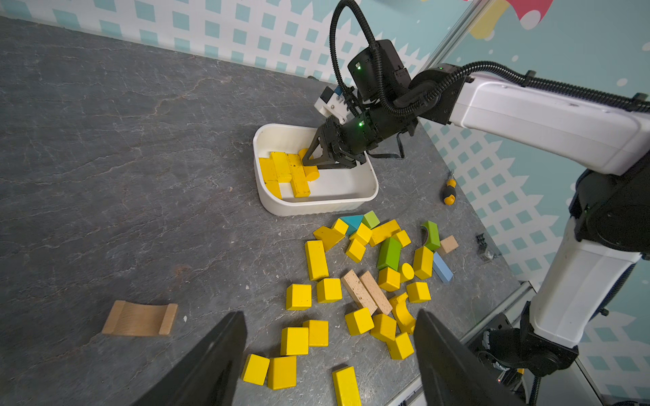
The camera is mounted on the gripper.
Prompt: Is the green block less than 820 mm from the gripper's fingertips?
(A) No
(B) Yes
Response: (B) Yes

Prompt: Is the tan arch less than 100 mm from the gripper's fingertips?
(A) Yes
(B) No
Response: (B) No

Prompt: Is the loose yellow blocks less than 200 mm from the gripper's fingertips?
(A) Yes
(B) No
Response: (B) No

